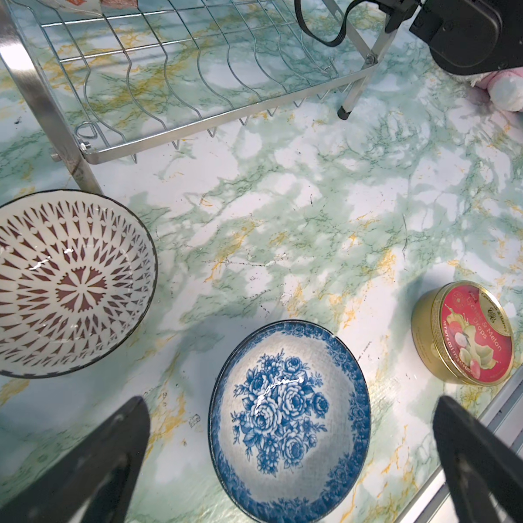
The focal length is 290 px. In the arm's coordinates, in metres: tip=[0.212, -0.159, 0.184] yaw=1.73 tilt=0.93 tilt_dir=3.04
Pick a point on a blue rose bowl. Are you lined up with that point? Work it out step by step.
Blue rose bowl: at (290, 404)
Where the gripper would land, going straight down: (226, 396)
Gap right in the picture ≈ 0.060 m
Gap up in the picture ≈ -0.008 m
Picture right, in the arm's axes = (cos(yaw), sin(yaw)) = (cos(1.73), sin(1.73)) = (-0.159, 0.987)
Picture up, in the arm's axes = (-sin(yaw), cos(yaw)) = (-0.987, -0.159)
Move = gap right * picture right + gap up * picture up = 0.060 * (-0.159, 0.987) + (-0.008) * (-0.987, -0.159) = (-0.002, 0.060) m
Goal = tip + move = (0.212, -0.159) + (-0.002, 0.060) = (0.210, -0.099) m
Length of the move = sqrt((-0.002)^2 + 0.060^2) = 0.060 m
Lined up (within 0.02 m)? 0.060 >= 0.02, so no
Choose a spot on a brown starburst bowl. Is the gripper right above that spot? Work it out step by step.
Brown starburst bowl: at (49, 275)
Where the gripper would land, going straight down: (226, 396)
Gap right in the picture ≈ -0.136 m
Gap up in the picture ≈ 0.080 m
Picture right, in the arm's axes = (cos(yaw), sin(yaw)) = (cos(1.73), sin(1.73)) = (-0.159, 0.987)
Picture up, in the arm's axes = (-sin(yaw), cos(yaw)) = (-0.987, -0.159)
Move = gap right * picture right + gap up * picture up = -0.136 * (-0.159, 0.987) + 0.080 * (-0.987, -0.159) = (-0.057, -0.147) m
Goal = tip + move = (0.212, -0.159) + (-0.057, -0.147) = (0.155, -0.306) m
Length of the move = sqrt((-0.057)^2 + (-0.147)^2) = 0.158 m
Lined up (within 0.02 m)? 0.158 >= 0.02, so no
